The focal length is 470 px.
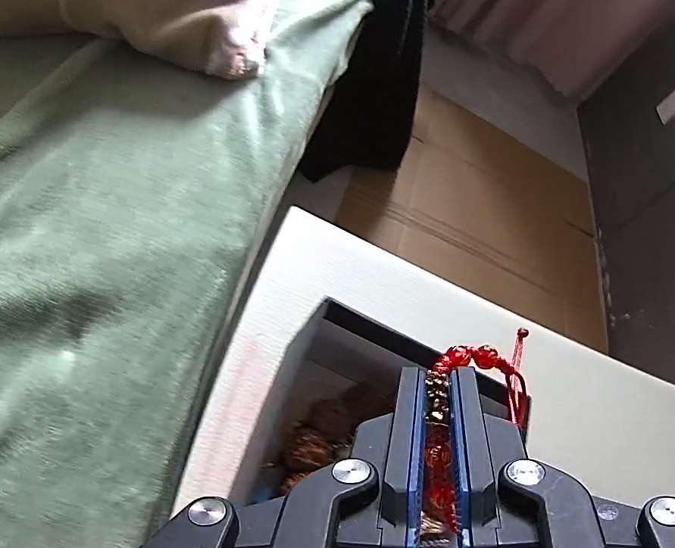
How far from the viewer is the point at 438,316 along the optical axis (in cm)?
26.9

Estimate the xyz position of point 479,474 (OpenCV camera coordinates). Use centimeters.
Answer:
(2.4, 3.6, 7.4)

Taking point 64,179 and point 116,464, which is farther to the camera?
point 64,179

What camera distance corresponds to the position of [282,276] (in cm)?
24.4

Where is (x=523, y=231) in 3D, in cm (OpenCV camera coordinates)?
(43.4, -10.1, 103.2)

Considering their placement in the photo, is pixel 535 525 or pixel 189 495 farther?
pixel 189 495

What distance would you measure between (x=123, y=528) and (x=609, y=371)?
32.5 centimetres

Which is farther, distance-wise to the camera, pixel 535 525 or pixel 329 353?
pixel 329 353

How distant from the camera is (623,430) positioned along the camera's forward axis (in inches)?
10.80

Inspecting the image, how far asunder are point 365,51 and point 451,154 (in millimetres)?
560

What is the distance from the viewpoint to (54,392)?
0.17 metres

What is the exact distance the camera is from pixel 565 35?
1.24 metres

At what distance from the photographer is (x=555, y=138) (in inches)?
51.78

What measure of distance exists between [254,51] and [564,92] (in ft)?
4.78

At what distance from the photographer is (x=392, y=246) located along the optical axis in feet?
2.86

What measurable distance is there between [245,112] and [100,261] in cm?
14.4

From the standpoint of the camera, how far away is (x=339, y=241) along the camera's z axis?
26.8 centimetres
